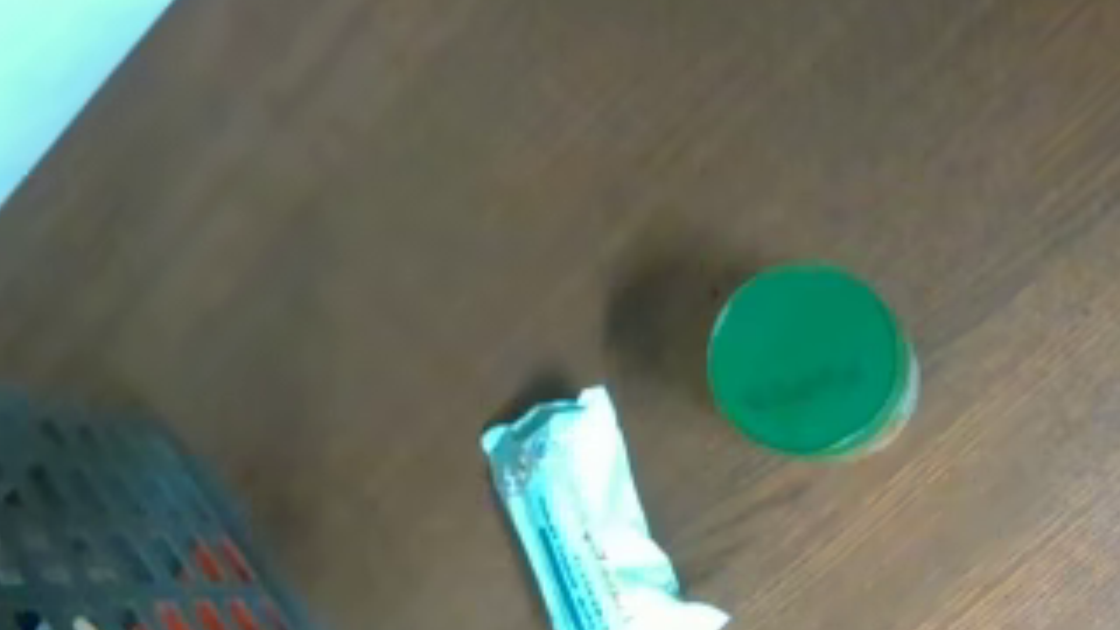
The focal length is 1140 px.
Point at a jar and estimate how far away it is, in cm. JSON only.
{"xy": [810, 358], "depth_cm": 38.9}
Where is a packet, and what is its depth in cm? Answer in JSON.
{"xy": [596, 540], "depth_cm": 45.2}
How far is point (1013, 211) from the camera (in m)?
0.452
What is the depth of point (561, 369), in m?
0.511
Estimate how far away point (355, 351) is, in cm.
55.0
